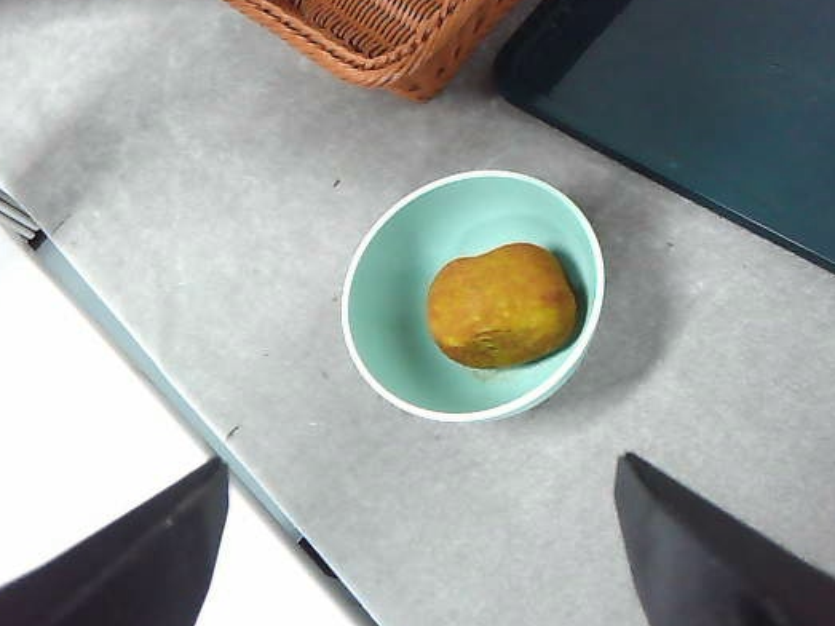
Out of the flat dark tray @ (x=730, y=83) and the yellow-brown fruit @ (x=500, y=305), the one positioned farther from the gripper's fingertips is the flat dark tray.
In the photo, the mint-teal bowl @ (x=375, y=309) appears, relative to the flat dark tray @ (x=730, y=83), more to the left.
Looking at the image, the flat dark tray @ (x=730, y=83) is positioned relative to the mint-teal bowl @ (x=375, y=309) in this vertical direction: up.
